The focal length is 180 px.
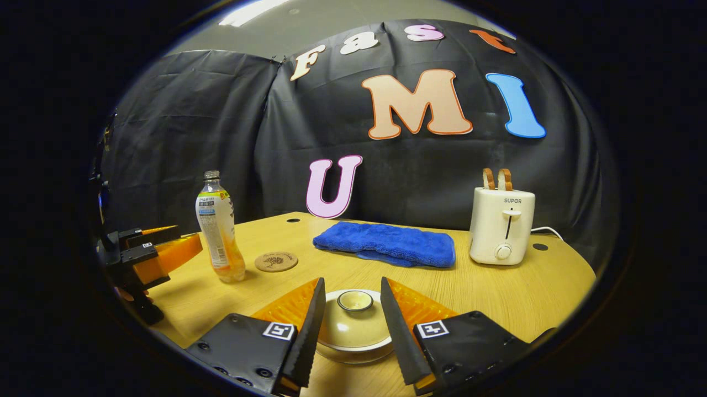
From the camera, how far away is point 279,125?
938mm

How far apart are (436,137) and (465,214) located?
32.4 cm

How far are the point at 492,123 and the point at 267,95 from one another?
1422mm

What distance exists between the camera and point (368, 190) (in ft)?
2.417

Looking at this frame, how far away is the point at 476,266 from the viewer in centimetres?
28.0

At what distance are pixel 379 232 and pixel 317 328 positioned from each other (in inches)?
15.07

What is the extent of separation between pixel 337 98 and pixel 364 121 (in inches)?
8.62

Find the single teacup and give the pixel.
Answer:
(353, 331)

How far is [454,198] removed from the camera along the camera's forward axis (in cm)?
54.3

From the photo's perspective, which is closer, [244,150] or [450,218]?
[450,218]

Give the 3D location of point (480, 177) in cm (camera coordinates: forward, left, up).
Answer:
(46.9, -41.9, 9.7)

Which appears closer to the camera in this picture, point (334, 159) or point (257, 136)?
point (334, 159)

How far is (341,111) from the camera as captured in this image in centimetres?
70.9

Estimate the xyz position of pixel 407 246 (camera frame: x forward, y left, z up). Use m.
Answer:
(0.355, -0.115, -0.107)

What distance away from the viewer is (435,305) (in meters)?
0.089

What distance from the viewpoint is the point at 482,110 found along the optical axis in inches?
15.49

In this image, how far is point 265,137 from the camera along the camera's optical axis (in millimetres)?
1031

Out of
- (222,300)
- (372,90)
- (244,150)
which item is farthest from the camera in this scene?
(244,150)
